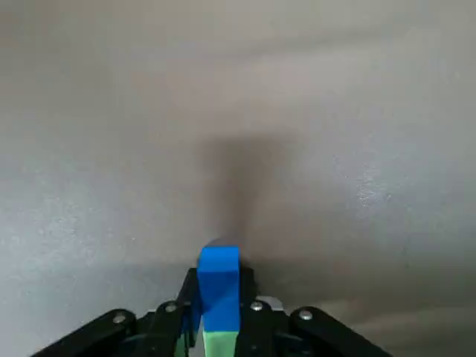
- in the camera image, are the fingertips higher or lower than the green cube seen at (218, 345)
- Higher.
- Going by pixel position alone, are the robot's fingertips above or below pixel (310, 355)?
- Above.
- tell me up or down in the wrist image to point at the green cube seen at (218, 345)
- Down.
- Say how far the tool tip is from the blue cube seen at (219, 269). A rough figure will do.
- 3 cm.
